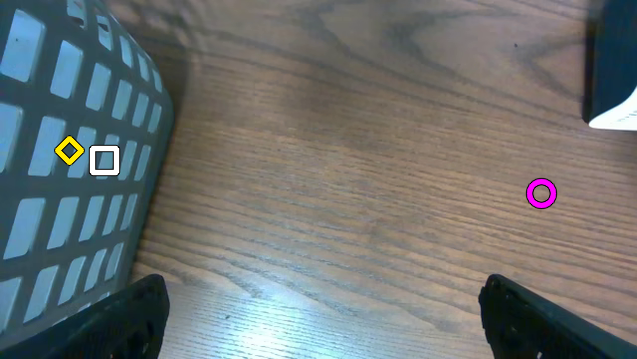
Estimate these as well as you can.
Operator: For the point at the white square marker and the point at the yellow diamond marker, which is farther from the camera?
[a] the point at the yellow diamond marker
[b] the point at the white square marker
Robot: b
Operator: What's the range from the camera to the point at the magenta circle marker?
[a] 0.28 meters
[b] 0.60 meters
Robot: a
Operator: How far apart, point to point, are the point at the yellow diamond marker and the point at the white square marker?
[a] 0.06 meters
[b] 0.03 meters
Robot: b
